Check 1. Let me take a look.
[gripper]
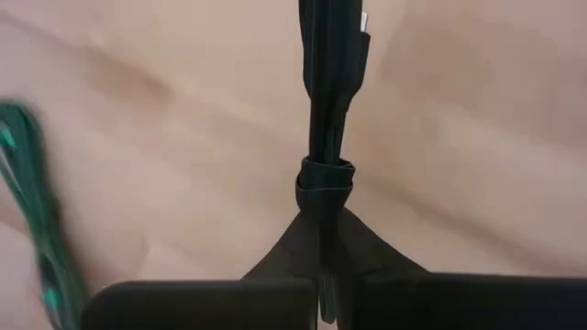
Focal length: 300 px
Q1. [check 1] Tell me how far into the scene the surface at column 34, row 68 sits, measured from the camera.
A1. approximately 20.0 cm

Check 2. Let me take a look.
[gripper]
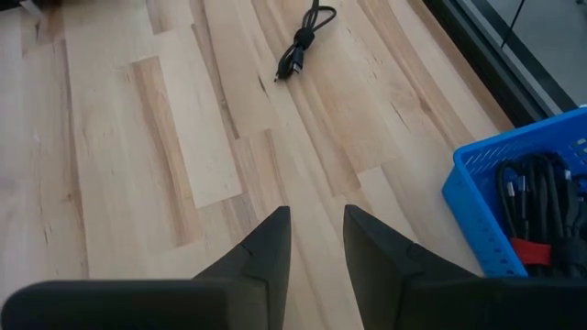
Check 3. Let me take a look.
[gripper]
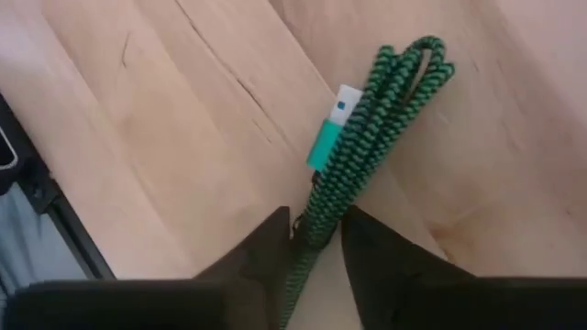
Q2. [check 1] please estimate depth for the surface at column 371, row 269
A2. approximately 6.1 cm

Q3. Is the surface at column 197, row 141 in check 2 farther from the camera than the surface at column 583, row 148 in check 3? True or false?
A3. true

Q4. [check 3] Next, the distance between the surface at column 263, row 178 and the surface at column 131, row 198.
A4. approximately 6.8 cm

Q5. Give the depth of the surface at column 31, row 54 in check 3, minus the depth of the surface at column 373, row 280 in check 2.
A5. 6.5 cm

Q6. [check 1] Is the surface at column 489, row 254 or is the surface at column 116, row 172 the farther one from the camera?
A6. the surface at column 116, row 172

